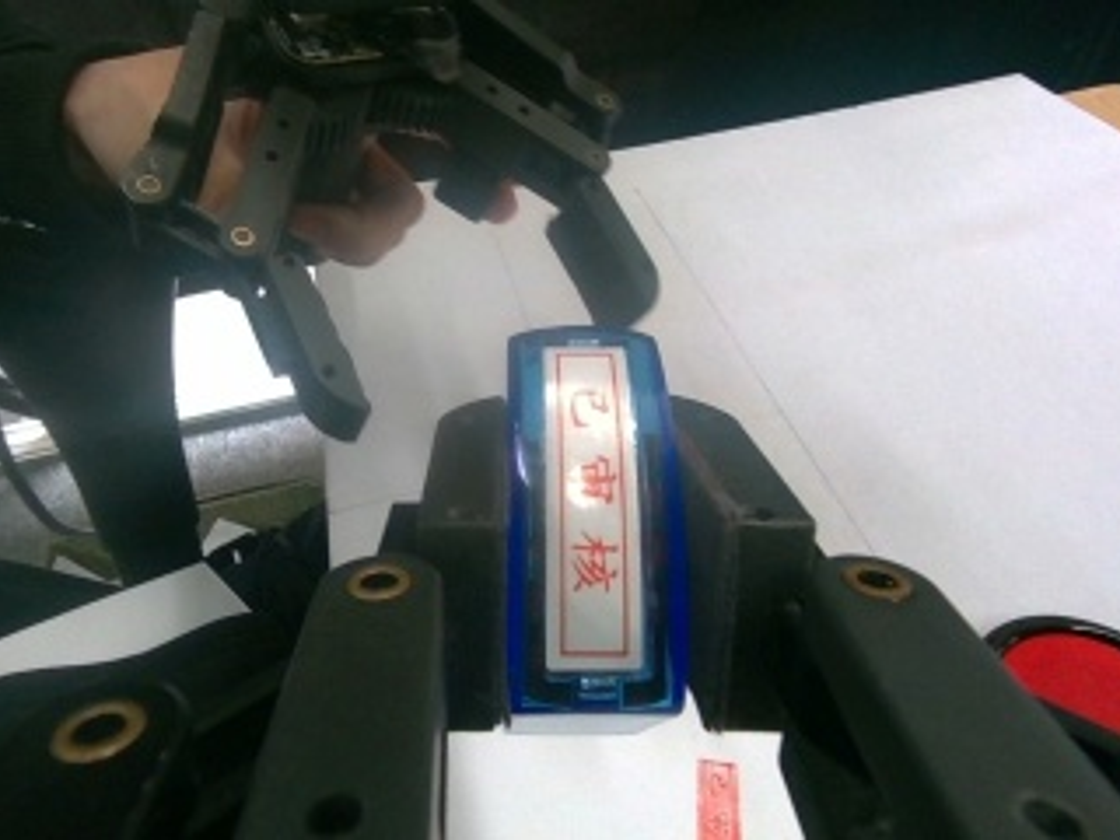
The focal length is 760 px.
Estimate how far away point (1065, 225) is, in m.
0.404
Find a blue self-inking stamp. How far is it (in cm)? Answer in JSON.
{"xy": [600, 628], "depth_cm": 8.5}
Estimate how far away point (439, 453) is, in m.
0.093
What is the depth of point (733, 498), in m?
0.078
